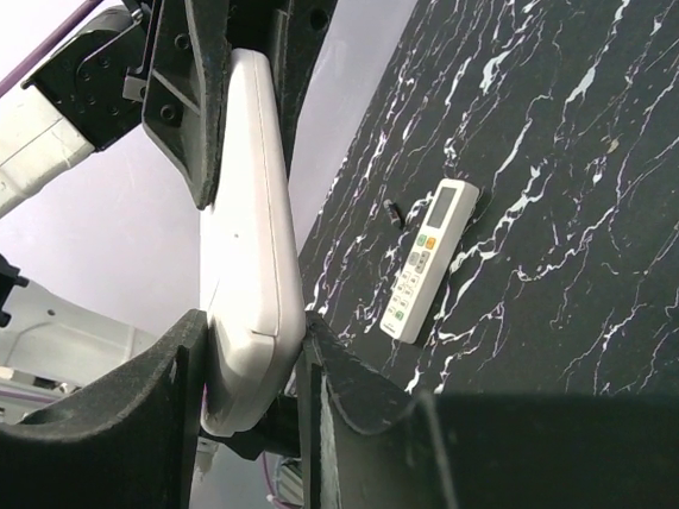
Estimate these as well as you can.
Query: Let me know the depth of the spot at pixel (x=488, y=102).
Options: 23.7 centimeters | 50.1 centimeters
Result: 50.1 centimeters
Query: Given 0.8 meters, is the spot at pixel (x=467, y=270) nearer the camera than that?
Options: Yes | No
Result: Yes
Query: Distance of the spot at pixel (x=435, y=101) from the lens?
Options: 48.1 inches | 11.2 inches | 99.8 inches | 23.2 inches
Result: 23.2 inches
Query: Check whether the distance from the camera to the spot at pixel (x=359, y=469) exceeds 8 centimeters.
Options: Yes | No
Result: No
